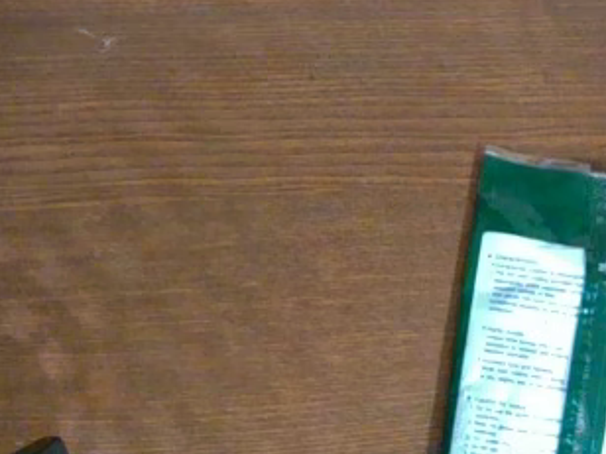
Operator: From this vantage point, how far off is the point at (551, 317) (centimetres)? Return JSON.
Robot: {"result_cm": 29.4}
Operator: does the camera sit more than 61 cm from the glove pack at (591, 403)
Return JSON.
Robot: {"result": false}
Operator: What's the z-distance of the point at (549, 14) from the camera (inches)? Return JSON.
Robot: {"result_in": 13.2}
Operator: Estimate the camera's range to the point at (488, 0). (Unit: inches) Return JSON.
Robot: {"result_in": 13.3}
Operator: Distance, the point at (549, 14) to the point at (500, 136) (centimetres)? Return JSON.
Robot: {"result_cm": 7.6}
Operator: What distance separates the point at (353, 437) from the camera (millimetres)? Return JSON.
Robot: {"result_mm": 304}
